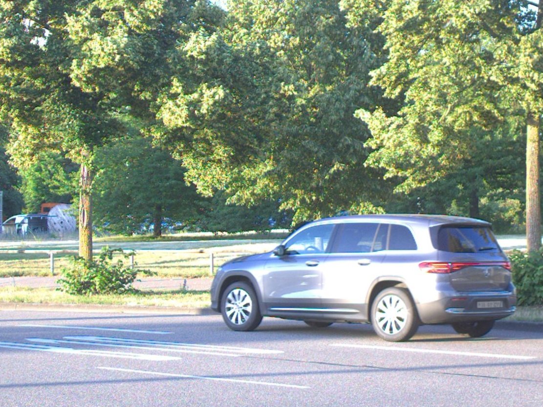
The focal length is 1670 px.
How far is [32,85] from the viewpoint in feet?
109

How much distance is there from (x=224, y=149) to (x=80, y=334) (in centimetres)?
1200

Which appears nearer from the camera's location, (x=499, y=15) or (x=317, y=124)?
(x=499, y=15)

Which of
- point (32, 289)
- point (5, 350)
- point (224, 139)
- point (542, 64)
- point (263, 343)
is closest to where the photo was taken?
point (5, 350)

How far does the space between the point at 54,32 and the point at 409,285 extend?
12.9 m

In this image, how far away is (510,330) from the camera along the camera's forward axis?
22317 millimetres

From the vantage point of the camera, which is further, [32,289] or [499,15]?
[32,289]

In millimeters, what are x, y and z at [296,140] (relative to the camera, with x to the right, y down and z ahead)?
(578, -1440, 38484)

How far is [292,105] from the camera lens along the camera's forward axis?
1307 inches

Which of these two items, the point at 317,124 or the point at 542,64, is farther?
the point at 317,124

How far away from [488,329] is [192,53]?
10489mm

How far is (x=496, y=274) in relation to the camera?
831 inches

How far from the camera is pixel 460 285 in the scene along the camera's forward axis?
2110 centimetres

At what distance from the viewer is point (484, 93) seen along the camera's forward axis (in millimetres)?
28298

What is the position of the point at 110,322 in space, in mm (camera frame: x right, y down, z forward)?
(-2436, 1791, 25260)

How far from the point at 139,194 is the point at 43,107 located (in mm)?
44523

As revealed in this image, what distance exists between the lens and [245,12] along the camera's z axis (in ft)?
129

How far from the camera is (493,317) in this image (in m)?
21.0

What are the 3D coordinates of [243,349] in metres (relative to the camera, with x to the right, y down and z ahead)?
(-0.34, 1.76, 20.32)

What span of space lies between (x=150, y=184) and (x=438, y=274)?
2238 inches

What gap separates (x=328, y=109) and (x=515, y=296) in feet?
65.1

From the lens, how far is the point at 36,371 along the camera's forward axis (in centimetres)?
1701

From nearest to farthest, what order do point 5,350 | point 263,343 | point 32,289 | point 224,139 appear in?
point 5,350, point 263,343, point 224,139, point 32,289
